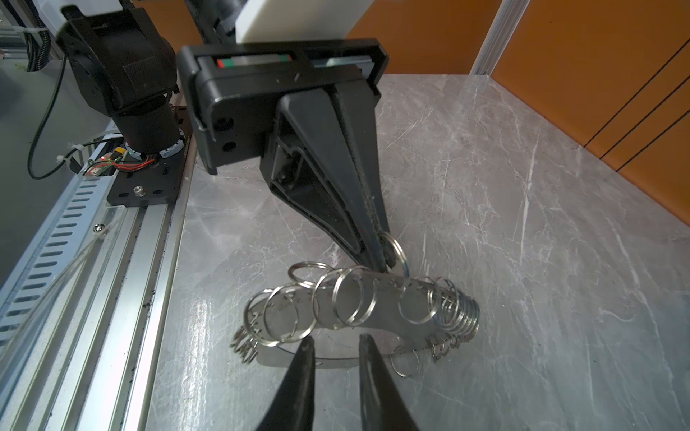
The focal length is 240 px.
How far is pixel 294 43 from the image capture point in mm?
105

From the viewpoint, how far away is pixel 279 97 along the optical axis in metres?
0.10

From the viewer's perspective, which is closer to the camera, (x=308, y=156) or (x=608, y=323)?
(x=308, y=156)

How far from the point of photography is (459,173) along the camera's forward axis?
38.5 centimetres

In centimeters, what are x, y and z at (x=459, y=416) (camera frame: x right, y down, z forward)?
(9.7, 15.5, 19.2)

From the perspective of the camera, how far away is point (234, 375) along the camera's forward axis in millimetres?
193

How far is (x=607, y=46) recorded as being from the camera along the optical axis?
461 millimetres

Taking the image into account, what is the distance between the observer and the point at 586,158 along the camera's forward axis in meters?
0.45

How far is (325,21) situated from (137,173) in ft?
1.04

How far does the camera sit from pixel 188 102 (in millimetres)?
98

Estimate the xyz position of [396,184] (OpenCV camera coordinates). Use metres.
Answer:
(0.087, -0.031, 0.352)

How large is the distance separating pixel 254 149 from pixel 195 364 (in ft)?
0.58

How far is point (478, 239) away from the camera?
0.30 metres

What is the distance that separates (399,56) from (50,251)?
0.72m

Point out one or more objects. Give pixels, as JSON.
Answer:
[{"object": "flat metal band", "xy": [385, 310]}]

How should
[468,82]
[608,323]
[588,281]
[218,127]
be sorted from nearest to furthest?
[218,127], [608,323], [588,281], [468,82]

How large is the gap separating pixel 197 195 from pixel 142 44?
15.3 centimetres

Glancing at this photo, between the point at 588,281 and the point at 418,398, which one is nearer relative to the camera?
the point at 418,398
